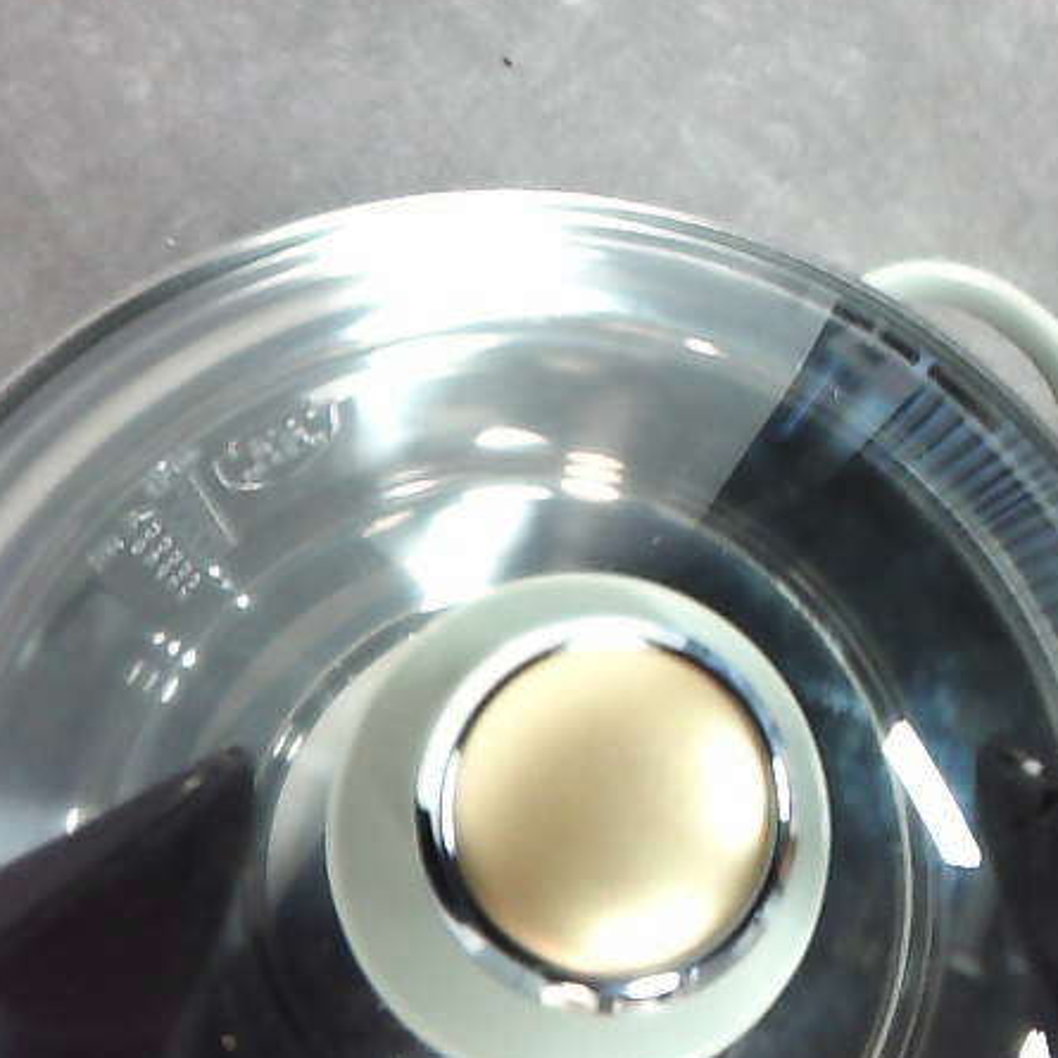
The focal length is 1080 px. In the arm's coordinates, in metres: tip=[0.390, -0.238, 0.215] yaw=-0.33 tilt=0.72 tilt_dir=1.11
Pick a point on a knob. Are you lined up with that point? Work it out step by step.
Knob: pixel (607, 816)
Going straight down, the gripper lands at: (621, 822)
Offset right in the image ≈ -0.002 m
Offset up in the image ≈ 0.002 m
Image right, in the arm's axes = (cos(yaw), sin(yaw)) = (cos(-0.33), sin(-0.33)) = (0.946, -0.324)
Image up, in the arm's axes = (-sin(yaw), cos(yaw)) = (0.324, 0.946)
Move = offset right · image right + offset up · image up = -0.002 · (0.946, -0.324) + 0.002 · (0.324, 0.946) = (-0.001, 0.003) m
New position = tip + move = (0.390, -0.238) + (-0.001, 0.003) = (0.389, -0.235) m
Length of the move = √((-0.001)² + 0.003²) = 0.003 m
Lined up (within 0.02 m)? 0.003 < 0.02, so yes
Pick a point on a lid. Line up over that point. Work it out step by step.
Lid: pixel (552, 369)
Going straight down, the gripper lands at: (621, 822)
Offset right in the image ≈ -0.007 m
Offset up in the image ≈ 0.099 m
Image right, in the arm's axes = (cos(yaw), sin(yaw)) = (cos(-0.33), sin(-0.33)) = (0.946, -0.324)
Image up, in the arm's axes = (-sin(yaw), cos(yaw)) = (0.324, 0.946)
Move = offset right · image right + offset up · image up = -0.007 · (0.946, -0.324) + 0.099 · (0.324, 0.946) = (0.025, 0.096) m
New position = tip + move = (0.390, -0.238) + (0.025, 0.096) = (0.415, -0.142) m
Length of the move = √(0.025² + 0.096²) = 0.099 m
Already lined up (within 0.02 m)? 0.099 ≥ 0.02, so no
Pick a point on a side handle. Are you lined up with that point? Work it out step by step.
Side handle: pixel (1044, 334)
Going straight down, the gripper lands at: (621, 822)
Offset right in the image ≈ 0.099 m
Offset up in the image ≈ 0.111 m
Image right, in the arm's axes = (cos(yaw), sin(yaw)) = (cos(-0.33), sin(-0.33)) = (0.946, -0.324)
Image up, in the arm's axes = (-sin(yaw), cos(yaw)) = (0.324, 0.946)
Move = offset right · image right + offset up · image up = 0.099 · (0.946, -0.324) + 0.111 · (0.324, 0.946) = (0.130, 0.073) m
New position = tip + move = (0.390, -0.238) + (0.130, 0.073) = (0.520, -0.165) m
Length of the move = √(0.130² + 0.073²) = 0.149 m
Lined up (within 0.02 m)? 0.149 ≥ 0.02, so no
